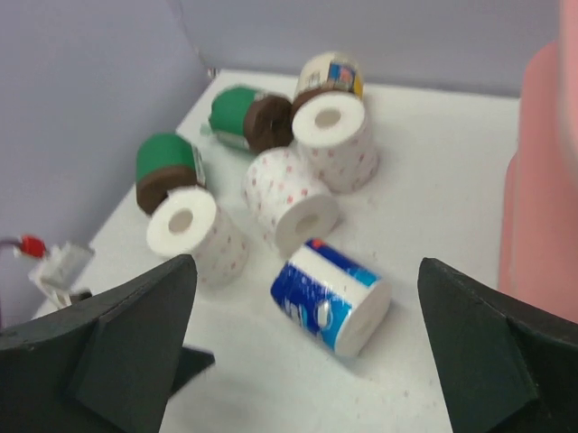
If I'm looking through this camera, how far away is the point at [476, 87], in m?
0.65 metres
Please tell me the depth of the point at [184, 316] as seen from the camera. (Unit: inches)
5 inches
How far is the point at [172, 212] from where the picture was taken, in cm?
57 centimetres
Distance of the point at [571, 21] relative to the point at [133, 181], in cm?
83 centimetres
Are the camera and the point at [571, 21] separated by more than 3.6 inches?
Yes
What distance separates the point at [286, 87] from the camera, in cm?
82 centimetres
